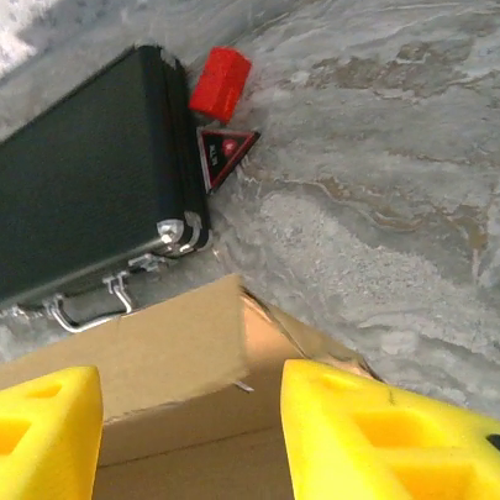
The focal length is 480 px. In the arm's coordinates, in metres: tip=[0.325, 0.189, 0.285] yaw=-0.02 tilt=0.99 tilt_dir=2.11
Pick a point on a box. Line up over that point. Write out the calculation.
Box: at (189, 367)
Where the gripper would land: (471, 375)
Offset right in the image ≈ -0.025 m
Offset up in the image ≈ 0.005 m
Image right, in the arm's axes = (cos(yaw), sin(yaw)) = (cos(-0.02), sin(-0.02)) = (1.000, -0.020)
Image up, in the arm's axes = (-sin(yaw), cos(yaw)) = (0.020, 1.000)
Move = offset right * image right + offset up * image up = -0.025 * (1.000, -0.020) + 0.005 * (0.020, 1.000) = (-0.025, 0.005) m
Goal = tip + move = (0.325, 0.189) + (-0.025, 0.005) = (0.300, 0.194) m
Distance to move = sqrt((-0.025)^2 + 0.005^2) = 0.025 m
Lined up before moving (within 0.02 m)? 0.025 >= 0.02, so no
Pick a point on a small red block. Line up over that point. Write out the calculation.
Small red block: at (222, 80)
Where the gripper would land: (471, 375)
Offset right in the image ≈ -0.141 m
Offset up in the image ≈ 0.251 m
Image right, in the arm's axes = (cos(yaw), sin(yaw)) = (cos(-0.02), sin(-0.02)) = (1.000, -0.020)
Image up, in the arm's axes = (-sin(yaw), cos(yaw)) = (0.020, 1.000)
Move = offset right * image right + offset up * image up = -0.141 * (1.000, -0.020) + 0.251 * (0.020, 1.000) = (-0.136, 0.254) m
Goal = tip + move = (0.325, 0.189) + (-0.136, 0.254) = (0.189, 0.443) m
Distance to move = sqrt((-0.136)^2 + 0.254^2) = 0.288 m
Lined up before moving (within 0.02 m)? 0.288 >= 0.02, so no
